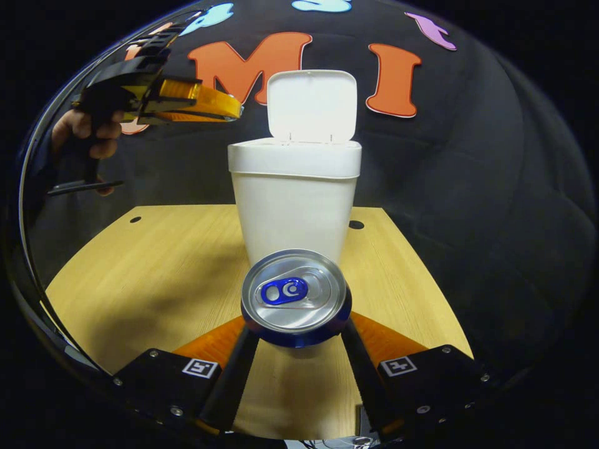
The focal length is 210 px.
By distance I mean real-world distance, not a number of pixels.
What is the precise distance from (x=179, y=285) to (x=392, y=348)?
383mm

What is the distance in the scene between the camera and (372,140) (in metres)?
0.499

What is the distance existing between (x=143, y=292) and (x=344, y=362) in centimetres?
39.5

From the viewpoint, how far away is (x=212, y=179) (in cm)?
60.5

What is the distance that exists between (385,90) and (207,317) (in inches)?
27.82

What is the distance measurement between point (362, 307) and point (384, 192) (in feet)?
1.491

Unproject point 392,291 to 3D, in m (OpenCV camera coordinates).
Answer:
(0.177, 0.142, 0.331)

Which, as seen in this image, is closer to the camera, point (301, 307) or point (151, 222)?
point (301, 307)

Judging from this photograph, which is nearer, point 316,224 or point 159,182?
point 316,224

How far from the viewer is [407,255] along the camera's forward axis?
428mm

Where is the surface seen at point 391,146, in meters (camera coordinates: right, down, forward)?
(0.270, -0.262, 0.504)

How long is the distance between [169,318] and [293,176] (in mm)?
334

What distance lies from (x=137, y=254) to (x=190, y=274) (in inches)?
8.31

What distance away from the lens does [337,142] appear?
1.244 ft

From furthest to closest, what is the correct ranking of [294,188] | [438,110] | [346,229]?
1. [438,110]
2. [346,229]
3. [294,188]

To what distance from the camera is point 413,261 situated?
408 mm

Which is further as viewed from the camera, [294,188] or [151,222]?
[151,222]

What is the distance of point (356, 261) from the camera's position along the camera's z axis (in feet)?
1.357

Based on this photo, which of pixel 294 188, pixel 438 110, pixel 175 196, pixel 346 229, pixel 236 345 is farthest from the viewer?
pixel 175 196

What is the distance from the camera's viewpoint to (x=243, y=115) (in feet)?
1.496

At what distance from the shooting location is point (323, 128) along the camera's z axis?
1.217 feet

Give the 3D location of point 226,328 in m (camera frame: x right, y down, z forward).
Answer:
(-0.050, 0.080, 0.114)

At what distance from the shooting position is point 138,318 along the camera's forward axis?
9.32 inches
